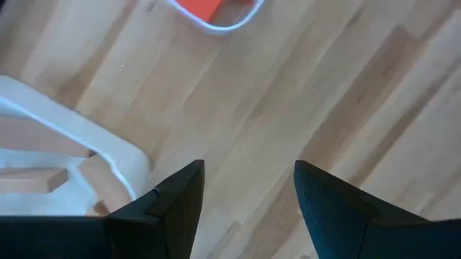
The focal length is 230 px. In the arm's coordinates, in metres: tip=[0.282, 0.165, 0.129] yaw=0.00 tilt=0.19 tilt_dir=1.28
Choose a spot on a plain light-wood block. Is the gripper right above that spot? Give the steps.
Plain light-wood block: pixel (21, 180)
Where the gripper would land: (234, 127)
Error right in the image ≈ -0.202 m
Error up in the image ≈ -0.043 m
Image right, in the arm's axes = (cos(yaw), sin(yaw)) = (cos(0.00), sin(0.00)) = (1.000, 0.000)
Image up, in the arm's axes = (-sin(yaw), cos(yaw)) = (0.000, 1.000)
Move = error right · image right + error up · image up = -0.202 · (1.000, 0.000) + (-0.043) · (0.000, 1.000) = (-0.202, -0.043) m
Goal = tip + move = (0.282, 0.165) + (-0.202, -0.043) = (0.080, 0.122) m
Length of the move = √((-0.202)² + (-0.043)²) = 0.207 m
Lined up (within 0.02 m)? 0.207 ≥ 0.02, so no
